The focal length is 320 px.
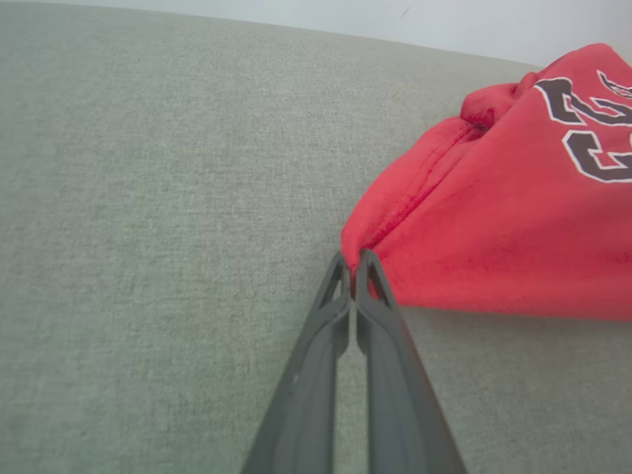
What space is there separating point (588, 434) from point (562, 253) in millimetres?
86

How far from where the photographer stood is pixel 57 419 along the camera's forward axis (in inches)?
4.38

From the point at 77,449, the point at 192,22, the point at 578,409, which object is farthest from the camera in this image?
the point at 192,22

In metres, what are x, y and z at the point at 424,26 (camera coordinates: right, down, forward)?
(0.176, -0.346, 0.509)

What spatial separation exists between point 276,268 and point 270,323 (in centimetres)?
2.6

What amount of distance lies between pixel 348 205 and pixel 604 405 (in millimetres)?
162

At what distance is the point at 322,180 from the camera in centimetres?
18.4

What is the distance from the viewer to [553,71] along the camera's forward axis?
213 millimetres

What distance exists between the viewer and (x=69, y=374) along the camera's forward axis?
119 mm

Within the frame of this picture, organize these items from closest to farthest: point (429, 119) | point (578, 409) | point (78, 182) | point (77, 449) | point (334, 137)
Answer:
point (77, 449), point (578, 409), point (78, 182), point (334, 137), point (429, 119)

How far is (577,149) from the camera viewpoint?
168mm

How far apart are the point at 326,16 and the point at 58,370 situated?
0.54 meters

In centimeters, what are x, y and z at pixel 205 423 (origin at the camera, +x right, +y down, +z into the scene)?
(-4.1, 6.8, 11.5)

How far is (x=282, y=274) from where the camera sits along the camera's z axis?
14.8 centimetres

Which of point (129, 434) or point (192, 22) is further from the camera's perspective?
point (192, 22)

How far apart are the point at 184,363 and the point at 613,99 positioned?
1.041ft

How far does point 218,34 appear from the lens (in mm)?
296

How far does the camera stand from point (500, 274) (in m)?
0.14

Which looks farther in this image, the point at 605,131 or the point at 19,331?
the point at 605,131

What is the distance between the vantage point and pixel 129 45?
0.844ft

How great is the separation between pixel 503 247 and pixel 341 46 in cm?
26.4

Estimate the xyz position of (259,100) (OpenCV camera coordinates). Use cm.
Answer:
(-3.8, -9.3, 22.3)

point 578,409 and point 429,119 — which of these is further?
point 429,119
